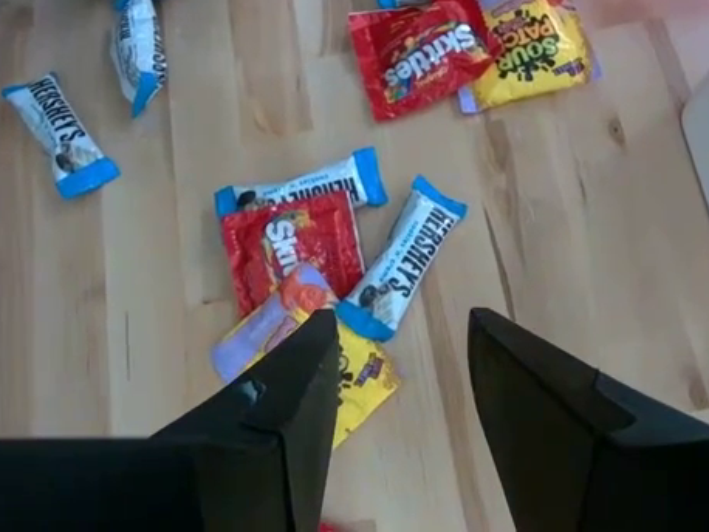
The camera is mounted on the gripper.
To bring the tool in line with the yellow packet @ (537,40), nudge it right.
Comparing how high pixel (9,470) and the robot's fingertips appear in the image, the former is lower.
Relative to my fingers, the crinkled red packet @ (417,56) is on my right.
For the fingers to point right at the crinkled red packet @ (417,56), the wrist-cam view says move up.
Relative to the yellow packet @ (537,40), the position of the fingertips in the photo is lower.
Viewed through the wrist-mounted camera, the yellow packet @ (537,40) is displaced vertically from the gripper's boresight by 6.8 centimeters up.
